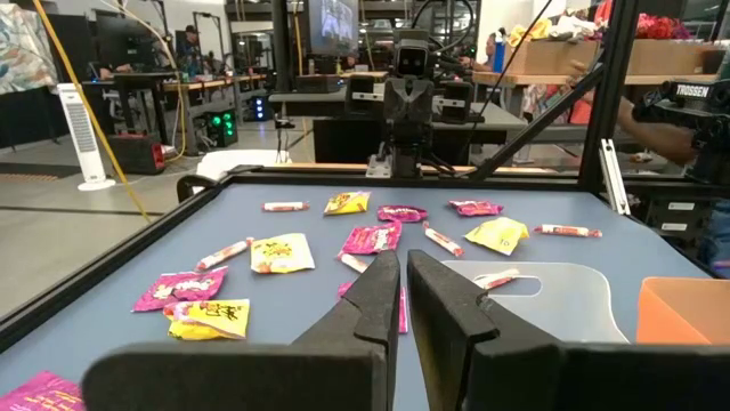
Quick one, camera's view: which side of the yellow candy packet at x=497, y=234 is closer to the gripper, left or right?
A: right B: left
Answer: B
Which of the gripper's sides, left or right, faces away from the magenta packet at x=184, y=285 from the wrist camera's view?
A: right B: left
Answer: A
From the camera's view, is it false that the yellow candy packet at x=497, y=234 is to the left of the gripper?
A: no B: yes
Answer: B
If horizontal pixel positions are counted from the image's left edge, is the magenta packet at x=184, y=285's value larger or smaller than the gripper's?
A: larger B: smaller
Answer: B
